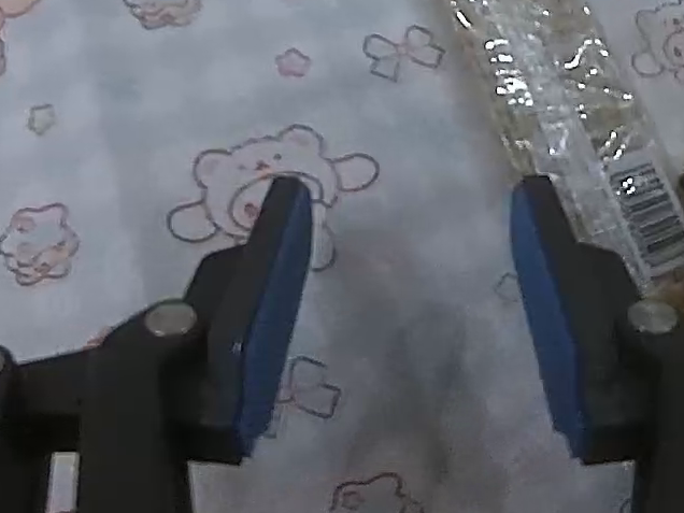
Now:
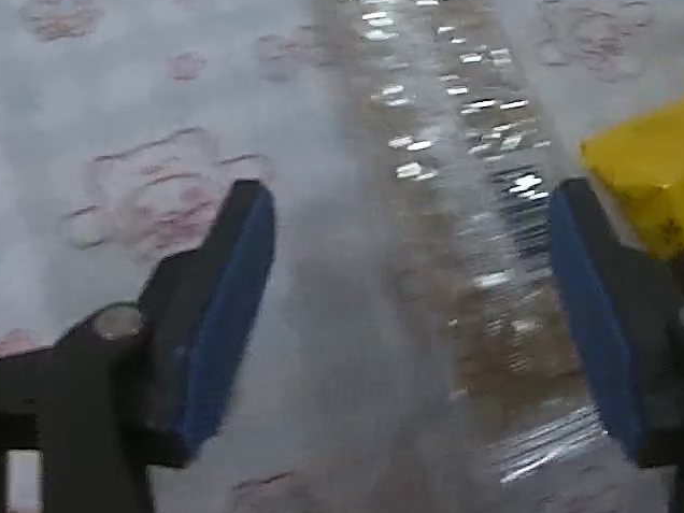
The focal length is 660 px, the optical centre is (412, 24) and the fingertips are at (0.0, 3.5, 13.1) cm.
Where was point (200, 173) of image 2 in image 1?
[307, 172]
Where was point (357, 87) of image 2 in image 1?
[469, 90]
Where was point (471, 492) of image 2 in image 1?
[563, 491]
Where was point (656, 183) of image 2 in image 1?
out of view
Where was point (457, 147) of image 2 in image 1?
[578, 148]
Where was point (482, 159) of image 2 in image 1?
[600, 161]
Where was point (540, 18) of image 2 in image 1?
[636, 29]
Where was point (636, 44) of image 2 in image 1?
out of view
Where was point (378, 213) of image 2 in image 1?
[487, 215]
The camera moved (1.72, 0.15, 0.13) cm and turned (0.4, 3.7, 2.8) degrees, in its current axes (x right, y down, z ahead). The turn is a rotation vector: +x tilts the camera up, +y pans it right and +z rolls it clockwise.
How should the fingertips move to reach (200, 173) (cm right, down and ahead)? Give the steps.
In image 1: (307, 172)
Lens distortion: too large to triangulate
Depth ≈ 14.4 cm
Right of the camera ≈ -4.9 cm
Down from the camera ≈ 3.4 cm
From the fingertips = (right, down, depth) - fingertips = (-4.9, 3.4, 14.4) - (0.0, 3.5, 13.1) = (-4.9, -0.1, 1.3) cm
Between the fingers? maybe
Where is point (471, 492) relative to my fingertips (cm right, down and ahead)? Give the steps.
In image 1: (563, 491)
Lens distortion: too large to triangulate
Depth ≈ 11.2 cm
Right of the camera ≈ 1.2 cm
Down from the camera ≈ 9.7 cm
From the fingertips = (right, down, depth) - fingertips = (1.2, 9.7, 11.2) - (0.0, 3.5, 13.1) = (1.2, 6.2, -1.9) cm
Between the fingers? no
